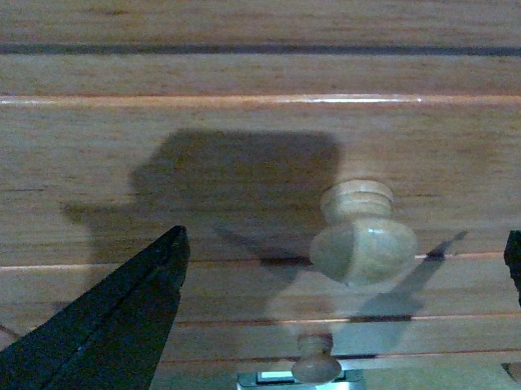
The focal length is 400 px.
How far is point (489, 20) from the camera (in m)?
0.066
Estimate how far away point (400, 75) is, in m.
0.073
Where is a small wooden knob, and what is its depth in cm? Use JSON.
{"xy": [365, 247], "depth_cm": 8.5}
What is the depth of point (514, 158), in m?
0.092
